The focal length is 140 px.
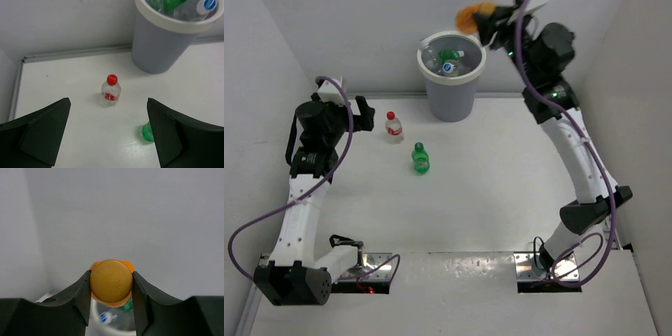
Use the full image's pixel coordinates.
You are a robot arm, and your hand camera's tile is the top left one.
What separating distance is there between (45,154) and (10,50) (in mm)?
685

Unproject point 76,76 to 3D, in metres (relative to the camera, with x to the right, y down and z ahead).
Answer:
(-0.153, -0.032, 0.565)

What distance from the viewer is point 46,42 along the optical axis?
0.601 metres

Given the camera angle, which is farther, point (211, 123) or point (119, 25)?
point (119, 25)

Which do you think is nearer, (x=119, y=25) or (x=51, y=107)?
(x=51, y=107)

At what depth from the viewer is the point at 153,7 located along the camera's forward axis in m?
0.437

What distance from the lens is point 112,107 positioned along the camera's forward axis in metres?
0.508

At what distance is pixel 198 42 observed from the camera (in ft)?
2.314

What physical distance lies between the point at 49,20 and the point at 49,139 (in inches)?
21.53

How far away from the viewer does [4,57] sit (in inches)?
24.27

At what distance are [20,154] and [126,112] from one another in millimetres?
445

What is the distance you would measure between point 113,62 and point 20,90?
15.35 inches

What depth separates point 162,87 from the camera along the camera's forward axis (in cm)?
56.0

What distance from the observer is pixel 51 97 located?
0.515 metres

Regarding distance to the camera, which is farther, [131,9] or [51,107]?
[131,9]

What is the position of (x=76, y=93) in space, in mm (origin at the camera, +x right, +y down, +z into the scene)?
(-143, 38, 526)

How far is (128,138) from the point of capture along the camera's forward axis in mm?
457
